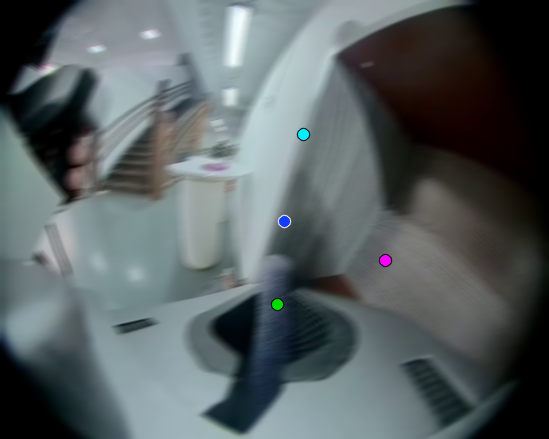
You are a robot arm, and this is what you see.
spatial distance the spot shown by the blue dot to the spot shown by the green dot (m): 0.06
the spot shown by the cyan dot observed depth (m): 0.07
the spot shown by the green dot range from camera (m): 0.07
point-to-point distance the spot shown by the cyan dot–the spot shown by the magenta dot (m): 0.16
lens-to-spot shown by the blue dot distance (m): 0.10
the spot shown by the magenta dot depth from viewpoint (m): 0.12
